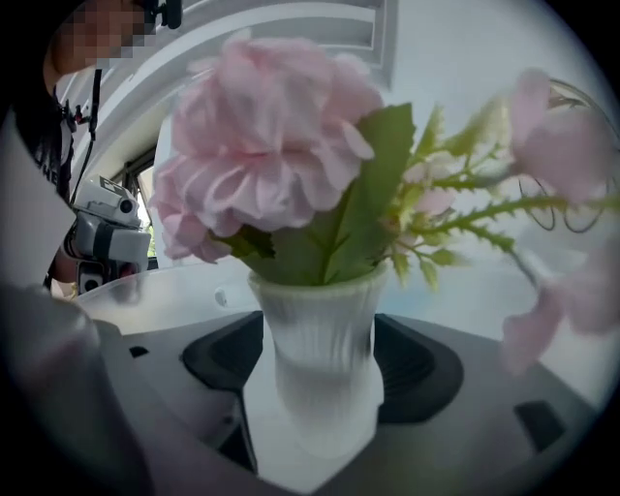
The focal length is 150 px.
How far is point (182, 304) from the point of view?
0.421 meters

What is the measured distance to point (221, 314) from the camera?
1.407 feet

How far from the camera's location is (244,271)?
481 mm

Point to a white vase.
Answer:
(319,339)

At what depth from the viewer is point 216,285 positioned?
1.592ft

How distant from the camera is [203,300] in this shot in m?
0.427

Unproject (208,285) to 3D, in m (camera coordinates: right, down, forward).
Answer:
(-0.402, 0.157, 0.487)

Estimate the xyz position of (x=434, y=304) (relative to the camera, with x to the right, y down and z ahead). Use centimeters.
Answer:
(29.5, 14.5, 28.0)

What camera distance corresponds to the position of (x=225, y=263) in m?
0.481

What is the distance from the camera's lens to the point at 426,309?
27.6 cm

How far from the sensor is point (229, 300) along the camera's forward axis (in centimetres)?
43.8
